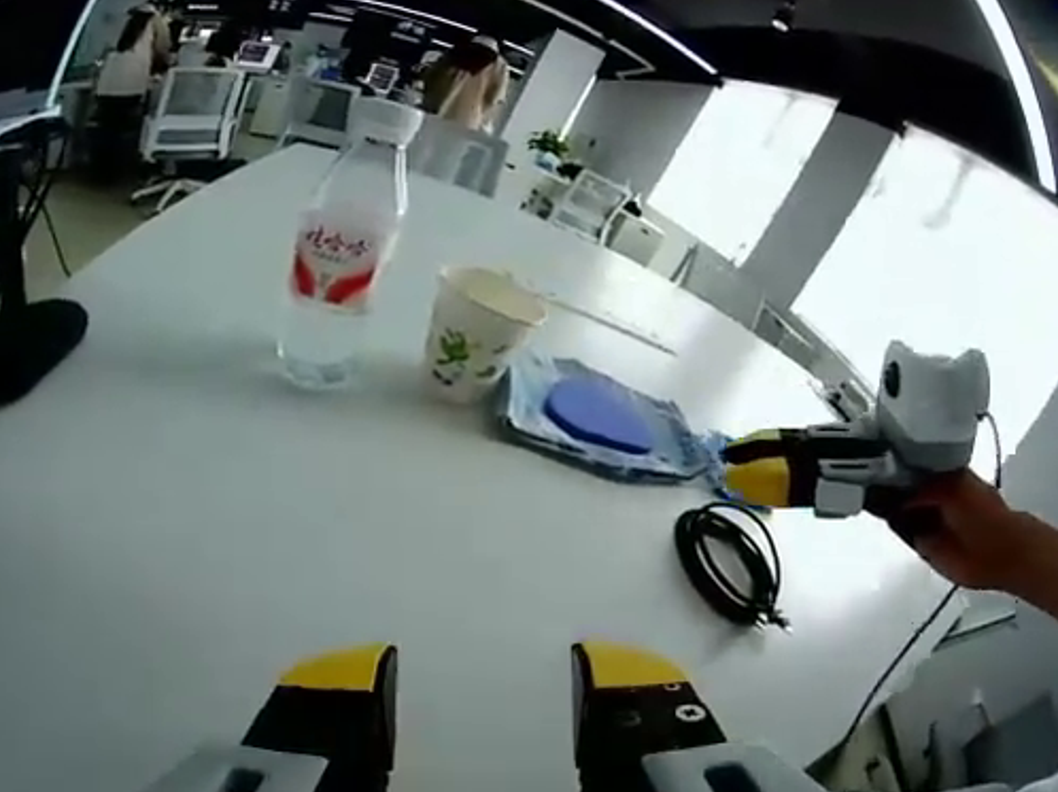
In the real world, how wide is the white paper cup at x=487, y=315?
Roughly 5.8 cm
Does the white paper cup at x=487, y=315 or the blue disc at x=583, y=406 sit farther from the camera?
The blue disc
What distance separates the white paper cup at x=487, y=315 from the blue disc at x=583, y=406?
Roughly 13.7 cm
